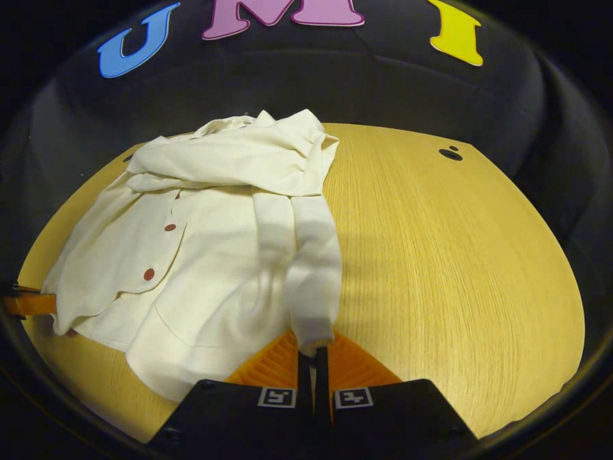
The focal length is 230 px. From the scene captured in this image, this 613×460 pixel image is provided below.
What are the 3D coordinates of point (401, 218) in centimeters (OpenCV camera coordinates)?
(10.4, -1.5, 22.7)

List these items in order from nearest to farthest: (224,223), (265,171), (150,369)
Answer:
(150,369), (224,223), (265,171)

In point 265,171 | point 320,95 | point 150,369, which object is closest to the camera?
point 150,369

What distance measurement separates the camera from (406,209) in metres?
0.239

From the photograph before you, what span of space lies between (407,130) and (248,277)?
558 millimetres

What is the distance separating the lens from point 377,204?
0.245 metres

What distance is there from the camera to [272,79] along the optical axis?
0.397 meters

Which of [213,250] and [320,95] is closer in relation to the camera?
[213,250]

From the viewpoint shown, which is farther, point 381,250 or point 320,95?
point 320,95

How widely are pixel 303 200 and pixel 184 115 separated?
1.815 feet

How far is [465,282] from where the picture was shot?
0.525 ft

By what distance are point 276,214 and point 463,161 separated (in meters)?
0.414

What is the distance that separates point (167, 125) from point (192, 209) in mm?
527

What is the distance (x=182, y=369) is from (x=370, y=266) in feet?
0.596

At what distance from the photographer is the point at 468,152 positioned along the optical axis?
1.325 feet

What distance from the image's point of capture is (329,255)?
0.580ft

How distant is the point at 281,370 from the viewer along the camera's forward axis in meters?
0.087

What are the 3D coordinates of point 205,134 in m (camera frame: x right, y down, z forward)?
(-0.240, -0.261, 0.441)

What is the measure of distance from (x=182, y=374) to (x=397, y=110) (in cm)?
64.4

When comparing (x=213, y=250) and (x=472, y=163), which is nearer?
(x=213, y=250)

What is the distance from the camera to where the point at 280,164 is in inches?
10.22

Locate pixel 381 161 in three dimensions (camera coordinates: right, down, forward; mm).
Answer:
(122, -128, 331)

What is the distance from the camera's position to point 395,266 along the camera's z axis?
0.591 feet
